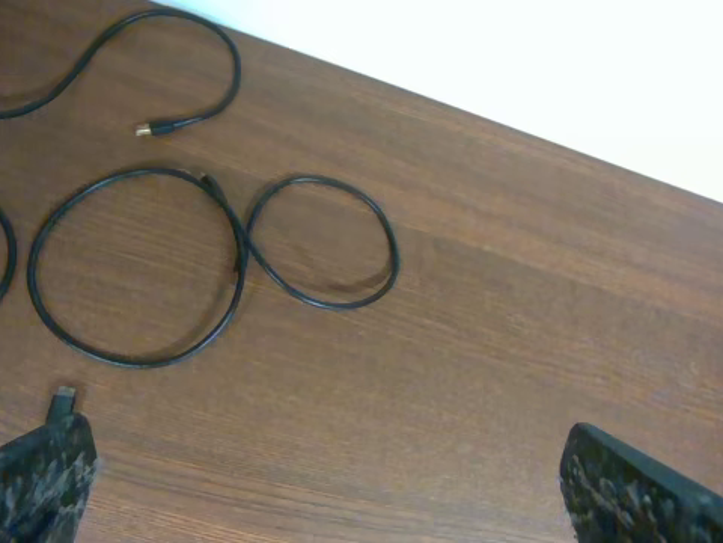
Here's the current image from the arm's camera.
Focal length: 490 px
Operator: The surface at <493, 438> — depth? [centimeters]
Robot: It's roughly 42.6 cm from the lens.
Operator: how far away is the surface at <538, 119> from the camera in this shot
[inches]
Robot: I'd say 20.2 in.
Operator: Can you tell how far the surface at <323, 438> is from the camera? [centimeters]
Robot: Maybe 39.3 cm.
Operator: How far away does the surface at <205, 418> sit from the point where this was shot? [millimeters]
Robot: It's roughly 376 mm from the lens.
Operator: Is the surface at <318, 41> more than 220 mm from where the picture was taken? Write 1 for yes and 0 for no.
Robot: 1
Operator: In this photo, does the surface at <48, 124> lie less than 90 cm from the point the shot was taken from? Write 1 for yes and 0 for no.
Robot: 1
